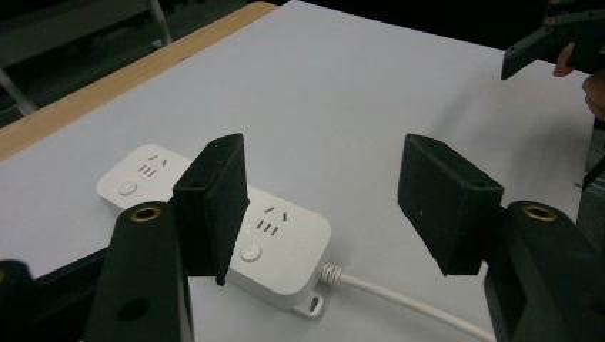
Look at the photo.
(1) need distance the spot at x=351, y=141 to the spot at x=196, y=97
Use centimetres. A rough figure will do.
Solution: 21
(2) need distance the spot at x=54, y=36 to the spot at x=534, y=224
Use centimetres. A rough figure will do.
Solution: 180
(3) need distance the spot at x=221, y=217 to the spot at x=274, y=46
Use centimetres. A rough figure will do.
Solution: 45
